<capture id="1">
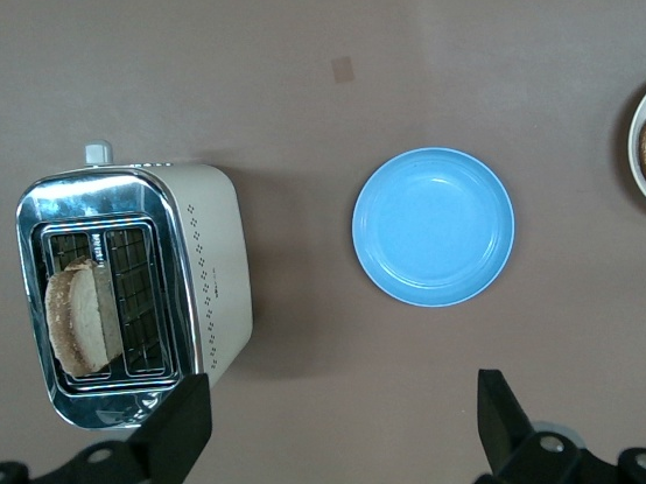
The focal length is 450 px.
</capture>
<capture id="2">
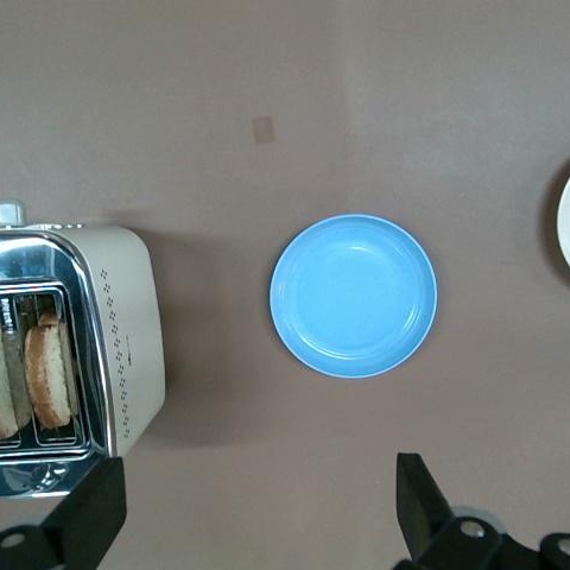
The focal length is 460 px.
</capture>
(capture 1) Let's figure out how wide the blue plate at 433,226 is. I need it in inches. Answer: 7.9 inches
